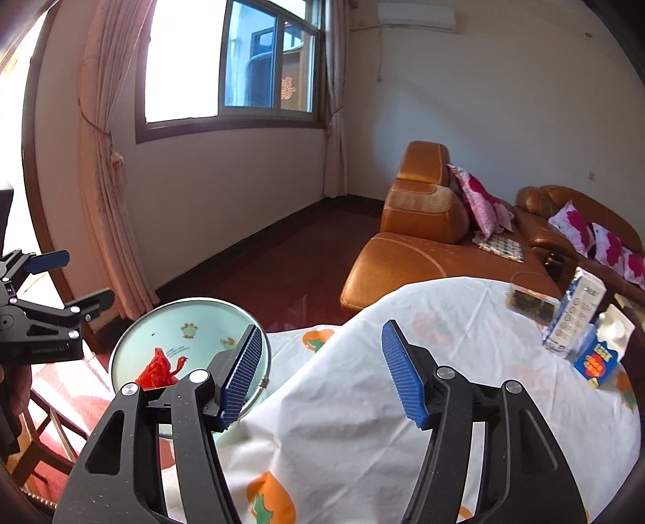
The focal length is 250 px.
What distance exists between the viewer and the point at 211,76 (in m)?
1.06

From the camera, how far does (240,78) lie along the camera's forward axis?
1.28m

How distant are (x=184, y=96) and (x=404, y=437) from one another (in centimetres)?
156.4

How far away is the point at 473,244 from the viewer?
44.08 inches

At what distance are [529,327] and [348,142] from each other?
2.64 metres

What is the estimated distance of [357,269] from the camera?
3.051 feet

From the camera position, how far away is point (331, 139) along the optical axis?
230.0cm

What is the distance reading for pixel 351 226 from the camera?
2352 millimetres

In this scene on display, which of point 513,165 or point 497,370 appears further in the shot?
point 513,165

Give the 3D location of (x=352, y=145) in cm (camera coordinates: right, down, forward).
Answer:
(36.2, -131.0, 250.1)

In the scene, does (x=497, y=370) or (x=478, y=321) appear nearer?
(x=497, y=370)

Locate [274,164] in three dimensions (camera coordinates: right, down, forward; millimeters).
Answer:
(-340, -758, 1765)

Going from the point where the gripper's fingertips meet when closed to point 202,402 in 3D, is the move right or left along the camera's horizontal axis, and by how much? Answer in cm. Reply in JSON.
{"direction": "left", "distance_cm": 3.9}

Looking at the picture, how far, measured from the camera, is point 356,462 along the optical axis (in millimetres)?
154

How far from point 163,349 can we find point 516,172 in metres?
2.94

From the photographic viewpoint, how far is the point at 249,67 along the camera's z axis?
1.30 meters

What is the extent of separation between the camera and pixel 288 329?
118.5cm

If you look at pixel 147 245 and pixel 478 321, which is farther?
pixel 147 245

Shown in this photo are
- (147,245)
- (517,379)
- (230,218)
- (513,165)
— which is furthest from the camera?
(513,165)

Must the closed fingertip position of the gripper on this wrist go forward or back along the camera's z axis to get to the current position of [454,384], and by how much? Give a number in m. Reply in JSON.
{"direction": "back", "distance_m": 0.062}

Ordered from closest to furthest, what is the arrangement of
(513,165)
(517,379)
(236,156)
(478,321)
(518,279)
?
(517,379), (478,321), (518,279), (236,156), (513,165)

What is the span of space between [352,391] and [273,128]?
1.83 metres

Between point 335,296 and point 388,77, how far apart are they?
2314 millimetres

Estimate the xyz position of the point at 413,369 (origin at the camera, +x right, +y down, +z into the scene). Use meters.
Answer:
(0.035, 0.039, 0.081)

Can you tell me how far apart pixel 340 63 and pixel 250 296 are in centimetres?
230.2

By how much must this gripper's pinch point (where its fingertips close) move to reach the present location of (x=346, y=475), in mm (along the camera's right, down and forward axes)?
(21, 128, 12)

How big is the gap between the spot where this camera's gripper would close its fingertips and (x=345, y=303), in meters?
0.76
